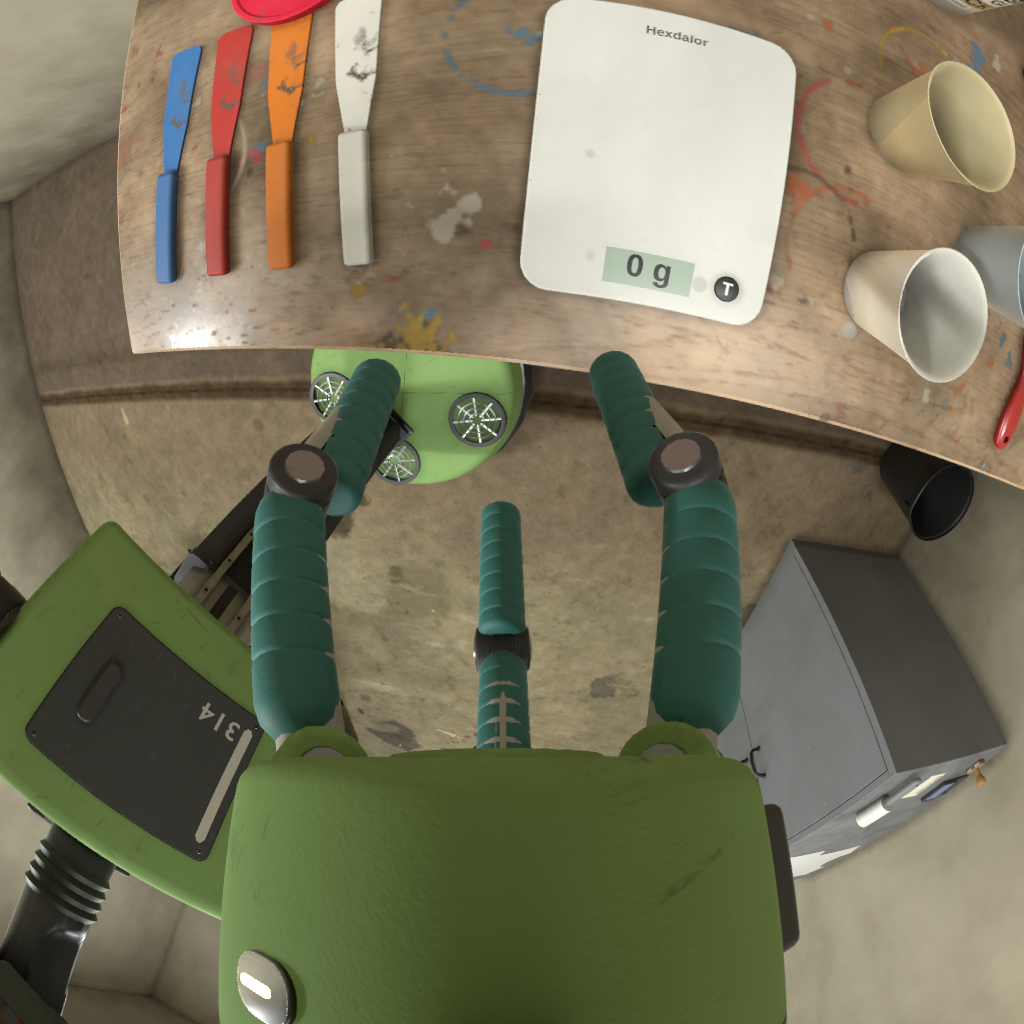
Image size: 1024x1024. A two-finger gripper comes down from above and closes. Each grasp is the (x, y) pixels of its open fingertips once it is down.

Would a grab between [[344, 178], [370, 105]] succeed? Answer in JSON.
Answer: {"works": false, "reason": "too_narrow"}

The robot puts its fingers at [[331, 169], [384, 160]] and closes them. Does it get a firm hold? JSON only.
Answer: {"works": true}

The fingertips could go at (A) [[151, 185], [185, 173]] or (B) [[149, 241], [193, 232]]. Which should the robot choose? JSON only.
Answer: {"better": "B", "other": "off_balance"}

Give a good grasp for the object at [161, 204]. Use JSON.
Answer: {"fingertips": [[152, 229], [188, 227]]}

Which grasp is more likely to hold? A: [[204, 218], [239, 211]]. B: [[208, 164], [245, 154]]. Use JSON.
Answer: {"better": "A", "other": "off_balance"}

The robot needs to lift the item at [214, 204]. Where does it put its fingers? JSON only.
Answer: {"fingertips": [[196, 220], [247, 221]]}

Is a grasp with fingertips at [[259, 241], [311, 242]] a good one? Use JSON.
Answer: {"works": true}

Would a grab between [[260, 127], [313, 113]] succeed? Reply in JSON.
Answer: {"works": false, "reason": "misses"}

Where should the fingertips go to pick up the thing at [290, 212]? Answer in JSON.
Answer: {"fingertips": [[261, 205], [306, 196]]}

